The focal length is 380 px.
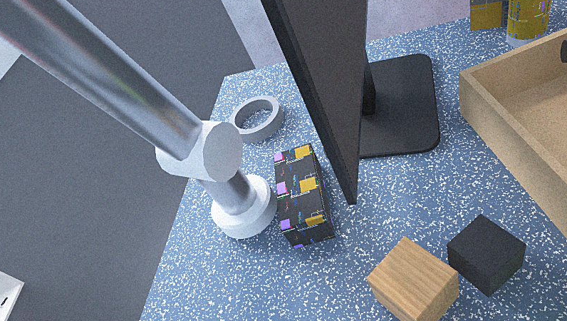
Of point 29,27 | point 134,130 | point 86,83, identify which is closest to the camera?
point 29,27

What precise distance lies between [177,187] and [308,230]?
1.303 meters

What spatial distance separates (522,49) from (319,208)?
1.079 ft

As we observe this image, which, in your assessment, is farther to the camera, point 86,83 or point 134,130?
point 134,130

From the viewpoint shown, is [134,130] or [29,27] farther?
[134,130]

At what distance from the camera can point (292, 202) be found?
0.483 m

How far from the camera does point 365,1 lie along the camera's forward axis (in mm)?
539

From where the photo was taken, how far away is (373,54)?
0.705 meters

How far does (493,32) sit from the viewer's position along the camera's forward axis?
0.627 meters

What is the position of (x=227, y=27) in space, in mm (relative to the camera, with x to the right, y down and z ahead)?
(-375, -892, 2537)

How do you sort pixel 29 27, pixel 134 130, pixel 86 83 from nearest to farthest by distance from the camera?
pixel 29 27 → pixel 86 83 → pixel 134 130

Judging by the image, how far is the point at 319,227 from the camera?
18.44 inches

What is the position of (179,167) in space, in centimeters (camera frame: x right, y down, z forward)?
(-12.4, 0.8, 44.8)

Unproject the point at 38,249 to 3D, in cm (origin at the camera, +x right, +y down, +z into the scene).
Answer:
(-113.2, 41.1, 175.1)

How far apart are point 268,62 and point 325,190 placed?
0.595 m

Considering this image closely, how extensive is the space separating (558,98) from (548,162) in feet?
0.601

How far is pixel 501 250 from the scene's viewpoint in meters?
0.358

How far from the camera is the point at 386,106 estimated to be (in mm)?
592

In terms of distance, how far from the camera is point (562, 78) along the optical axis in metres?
0.515

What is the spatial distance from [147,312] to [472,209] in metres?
0.447

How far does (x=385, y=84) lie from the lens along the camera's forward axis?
62.6 cm

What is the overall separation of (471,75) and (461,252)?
0.236 metres
